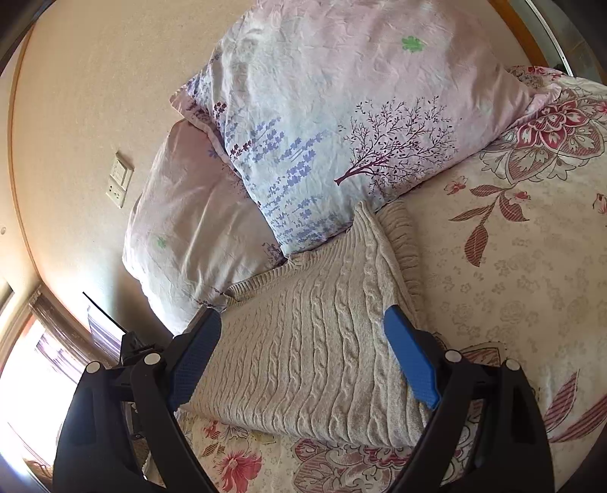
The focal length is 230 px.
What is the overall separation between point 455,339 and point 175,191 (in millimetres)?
436

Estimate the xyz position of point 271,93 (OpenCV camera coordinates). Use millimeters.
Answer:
(-41, -196, 253)

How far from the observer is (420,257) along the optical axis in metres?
0.176

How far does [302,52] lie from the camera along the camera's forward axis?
0.681 feet

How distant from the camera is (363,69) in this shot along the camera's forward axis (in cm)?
18.3

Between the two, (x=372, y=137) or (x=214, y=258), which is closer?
(x=372, y=137)

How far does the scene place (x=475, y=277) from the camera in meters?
0.120

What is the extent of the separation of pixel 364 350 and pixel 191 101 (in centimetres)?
47.8

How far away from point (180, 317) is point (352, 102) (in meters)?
0.562

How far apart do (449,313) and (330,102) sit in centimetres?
22.6

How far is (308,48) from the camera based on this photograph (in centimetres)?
20.2

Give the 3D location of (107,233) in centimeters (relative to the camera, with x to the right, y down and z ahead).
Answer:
(-74.4, -5.1, 65.7)

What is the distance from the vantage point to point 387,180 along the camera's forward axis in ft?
0.755

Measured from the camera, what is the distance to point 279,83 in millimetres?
240

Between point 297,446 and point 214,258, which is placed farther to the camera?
point 214,258

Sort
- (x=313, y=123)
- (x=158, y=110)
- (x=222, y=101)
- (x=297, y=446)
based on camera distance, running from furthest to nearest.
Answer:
(x=158, y=110), (x=222, y=101), (x=313, y=123), (x=297, y=446)

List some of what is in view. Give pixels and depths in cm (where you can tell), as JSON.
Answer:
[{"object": "socket plate", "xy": [120, 182], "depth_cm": 51.3}, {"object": "beige cable-knit sweater", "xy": [315, 341]}, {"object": "floral bedspread", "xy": [512, 284]}]

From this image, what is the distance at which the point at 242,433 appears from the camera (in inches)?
6.45
